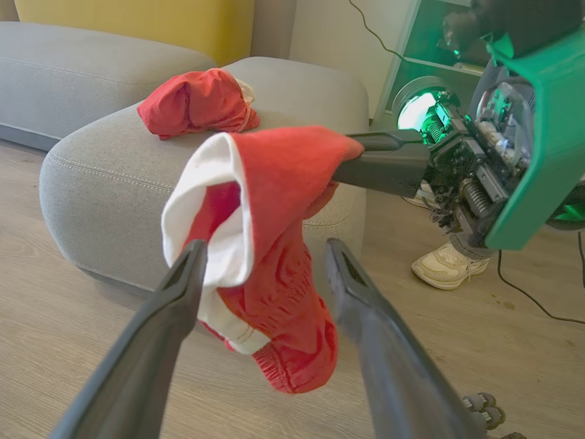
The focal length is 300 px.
* **less depth (the point at (42, 353) vs the point at (386, 263)):** The point at (42, 353)
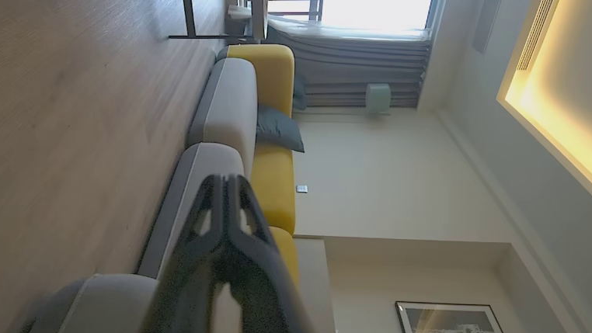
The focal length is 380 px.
* **less depth (the point at (161, 199) vs the point at (345, 134)):** The point at (161, 199)
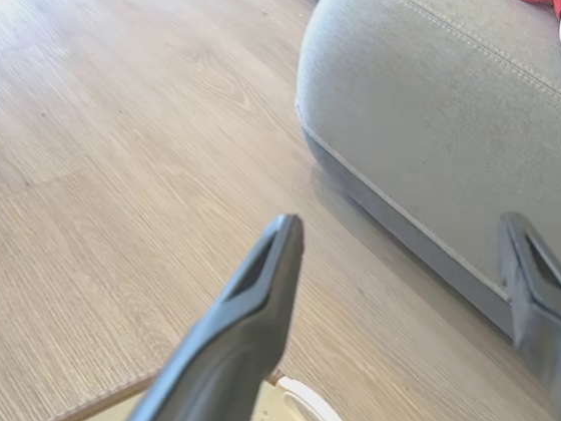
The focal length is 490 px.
* **less depth (the point at (4, 110) vs the point at (440, 407)):** The point at (440, 407)
